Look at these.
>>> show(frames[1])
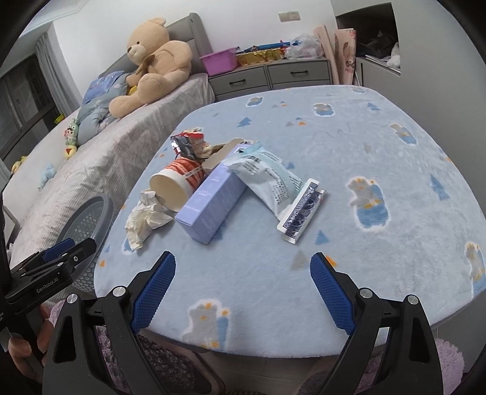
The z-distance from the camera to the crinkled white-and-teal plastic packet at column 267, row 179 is 0.221 m.
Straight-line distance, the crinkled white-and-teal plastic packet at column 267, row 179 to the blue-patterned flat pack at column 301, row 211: 0.055 m.
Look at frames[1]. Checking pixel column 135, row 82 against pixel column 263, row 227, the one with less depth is pixel column 263, row 227.
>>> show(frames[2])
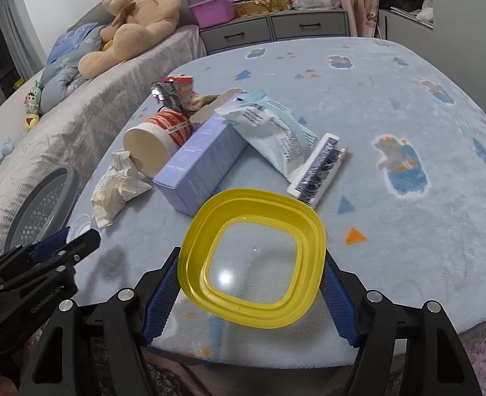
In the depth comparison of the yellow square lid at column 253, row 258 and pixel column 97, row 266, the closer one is the yellow square lid at column 253, row 258.
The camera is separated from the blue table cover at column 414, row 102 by 0.232 m.
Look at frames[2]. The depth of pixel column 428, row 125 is 0.201 m.
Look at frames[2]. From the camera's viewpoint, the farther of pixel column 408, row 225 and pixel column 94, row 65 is pixel column 94, row 65.
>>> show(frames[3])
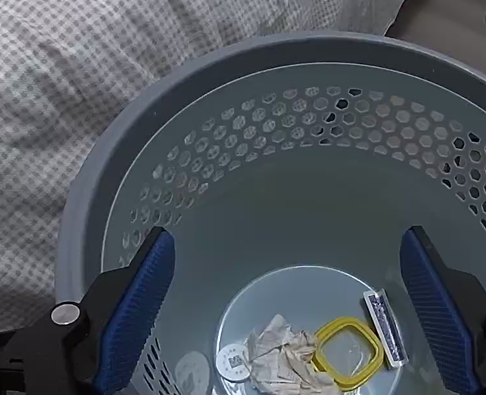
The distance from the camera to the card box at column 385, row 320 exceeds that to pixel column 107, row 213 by 0.192 m.
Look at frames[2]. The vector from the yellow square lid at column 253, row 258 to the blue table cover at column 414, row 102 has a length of 0.309 m.
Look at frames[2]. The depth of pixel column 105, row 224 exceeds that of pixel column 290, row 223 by 0.090 m.
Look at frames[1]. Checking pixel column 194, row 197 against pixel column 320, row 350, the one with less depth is pixel column 320, row 350.
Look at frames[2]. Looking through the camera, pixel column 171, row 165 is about 0.193 m away.
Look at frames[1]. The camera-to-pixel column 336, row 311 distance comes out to 0.073 m.
